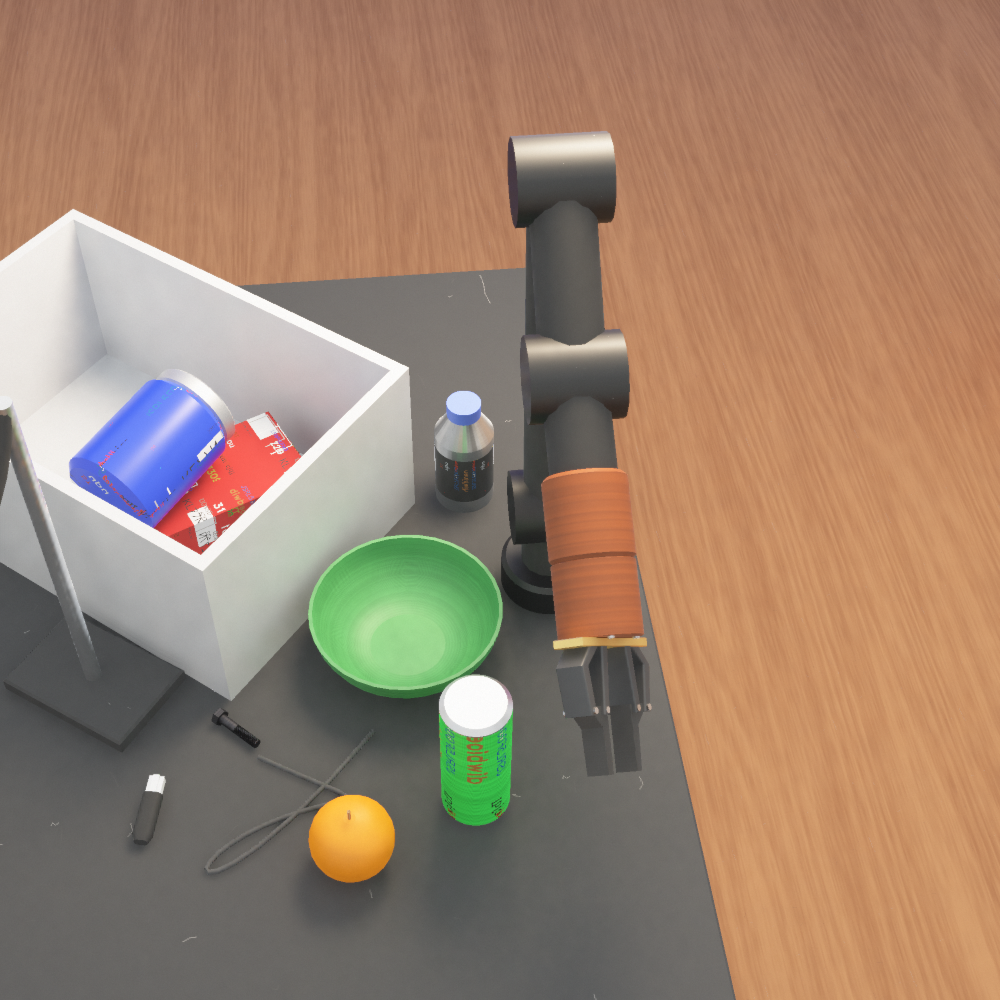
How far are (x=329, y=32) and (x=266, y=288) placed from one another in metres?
1.780

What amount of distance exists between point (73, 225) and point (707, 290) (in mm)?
1467

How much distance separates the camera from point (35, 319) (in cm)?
136.5

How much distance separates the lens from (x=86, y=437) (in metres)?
1.399

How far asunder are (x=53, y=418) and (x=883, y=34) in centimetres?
234.5

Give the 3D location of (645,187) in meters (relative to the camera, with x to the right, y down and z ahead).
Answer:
(0.276, -0.593, 2.802)

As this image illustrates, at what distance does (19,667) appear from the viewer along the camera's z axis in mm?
1209

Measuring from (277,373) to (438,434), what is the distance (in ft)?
0.521

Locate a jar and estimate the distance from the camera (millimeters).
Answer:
(155, 446), 1194 millimeters

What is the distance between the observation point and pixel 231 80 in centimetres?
302.3

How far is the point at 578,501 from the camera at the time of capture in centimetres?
98.1

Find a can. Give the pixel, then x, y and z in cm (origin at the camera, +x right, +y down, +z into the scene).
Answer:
(475, 749), at (-1.7, 17.7, 104.9)

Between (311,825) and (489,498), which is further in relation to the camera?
(489,498)

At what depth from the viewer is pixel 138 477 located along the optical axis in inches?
46.52

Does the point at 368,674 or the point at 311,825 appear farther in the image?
the point at 368,674

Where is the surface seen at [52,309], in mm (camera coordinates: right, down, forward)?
(-418, -178, 1379)

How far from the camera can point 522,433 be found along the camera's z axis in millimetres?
1414

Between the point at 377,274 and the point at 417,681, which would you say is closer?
the point at 417,681

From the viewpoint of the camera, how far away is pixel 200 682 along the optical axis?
1.220 metres
